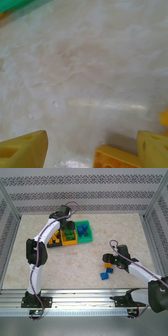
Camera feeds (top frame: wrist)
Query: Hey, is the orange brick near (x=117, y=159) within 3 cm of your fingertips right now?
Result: No
